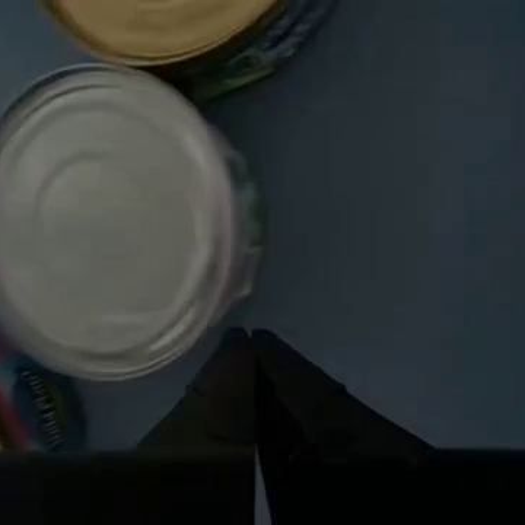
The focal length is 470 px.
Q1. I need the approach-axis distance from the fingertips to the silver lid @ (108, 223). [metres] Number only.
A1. 0.023

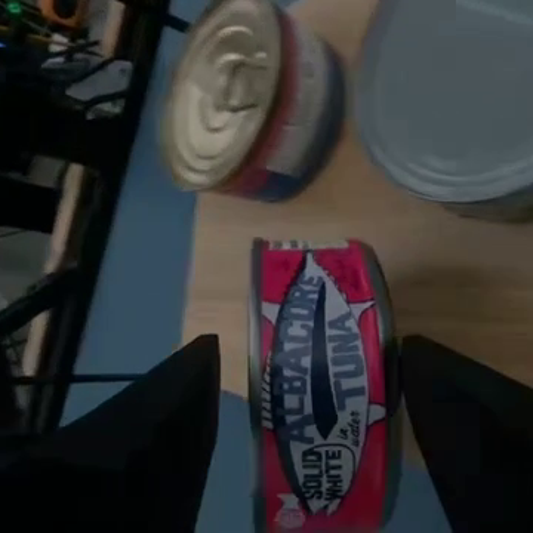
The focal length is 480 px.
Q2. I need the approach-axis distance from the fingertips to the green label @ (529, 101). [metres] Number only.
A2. 0.026

